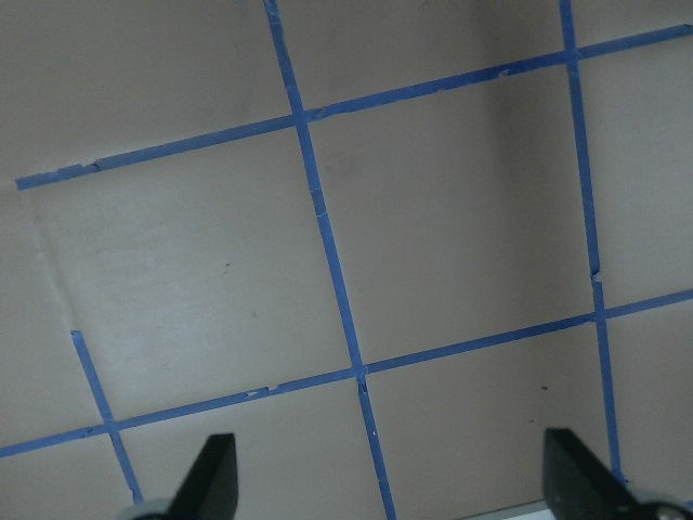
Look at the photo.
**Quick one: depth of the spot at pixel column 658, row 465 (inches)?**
20.8 in

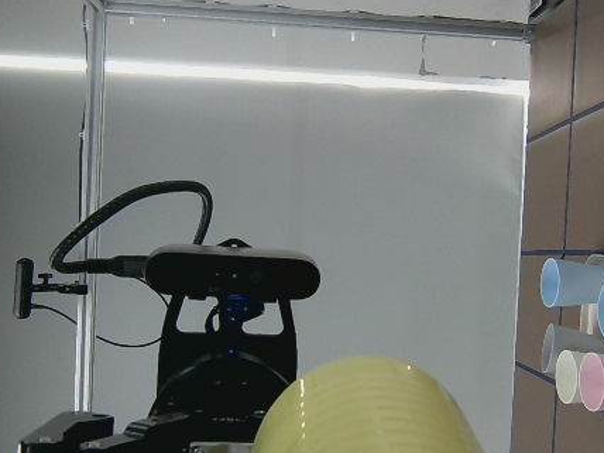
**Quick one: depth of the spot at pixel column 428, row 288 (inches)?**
94.7 in

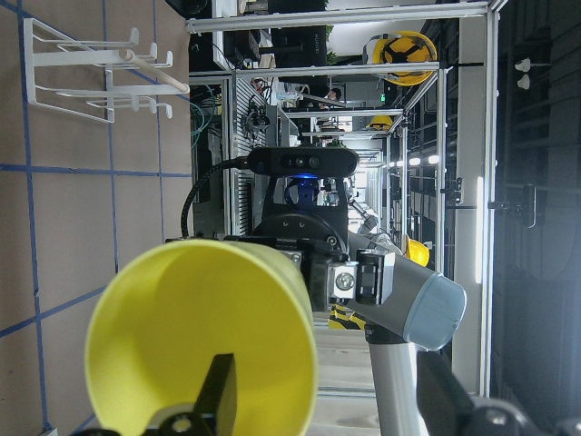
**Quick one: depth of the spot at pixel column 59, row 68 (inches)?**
28.7 in

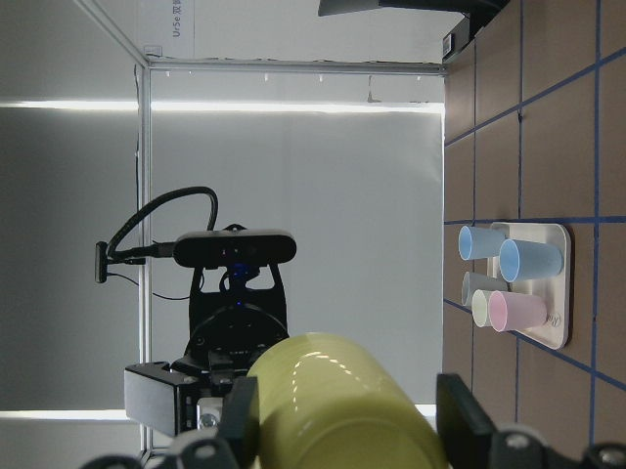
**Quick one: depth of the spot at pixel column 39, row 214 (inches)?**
99.6 in

